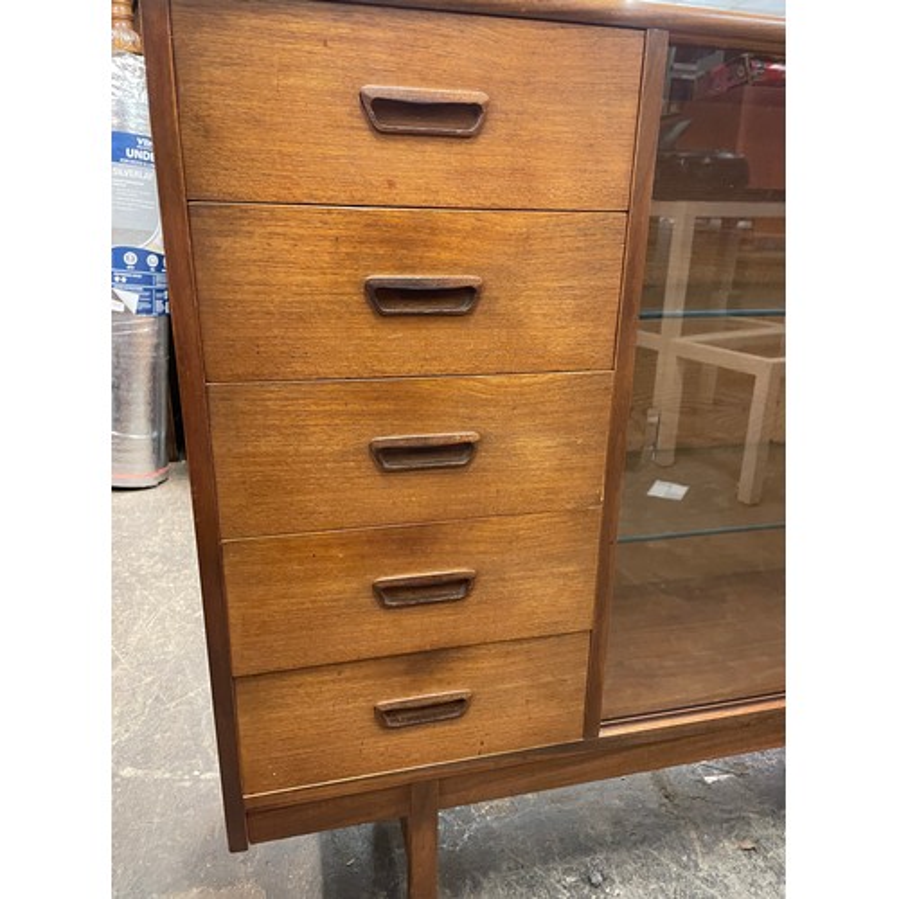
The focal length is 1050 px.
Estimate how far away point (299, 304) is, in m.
0.836
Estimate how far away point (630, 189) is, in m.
0.872
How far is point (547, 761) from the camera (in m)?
1.010
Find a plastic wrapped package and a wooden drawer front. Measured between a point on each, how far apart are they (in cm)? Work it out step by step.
Plastic wrapped package: at (137, 288), depth ≈ 190.9 cm
Wooden drawer front: at (342, 333), depth ≈ 85.0 cm
Offset in the image plane ≈ 52.0 cm
Depth offset = 190.9 − 85.0 = 105.9 cm
Distance = √(offset in the image plane² + depth offset²) = √(52.0² + 105.9²) = 118.0 cm
